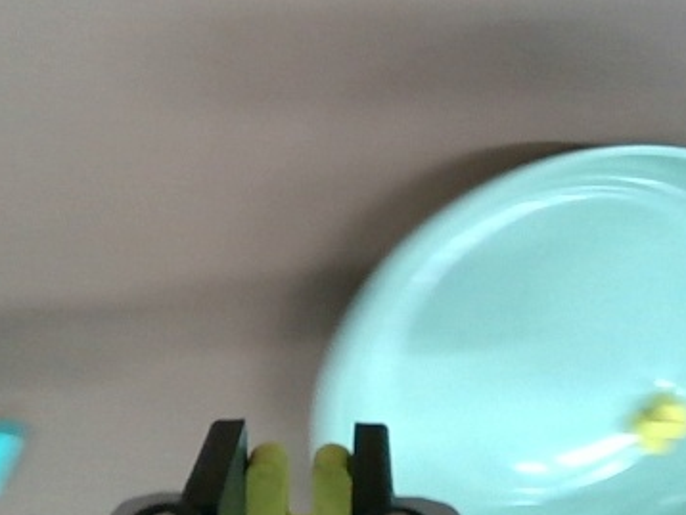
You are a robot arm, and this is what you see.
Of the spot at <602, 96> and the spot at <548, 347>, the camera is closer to the spot at <602, 96>.
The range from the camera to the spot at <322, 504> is 15.4 cm.
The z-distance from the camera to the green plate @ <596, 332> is 28.6 cm.
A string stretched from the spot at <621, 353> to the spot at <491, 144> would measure 10.4 cm.
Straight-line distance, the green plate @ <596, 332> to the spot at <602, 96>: 9.2 cm.
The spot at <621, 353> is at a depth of 29.2 cm.
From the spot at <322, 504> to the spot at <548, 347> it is 15.6 cm.
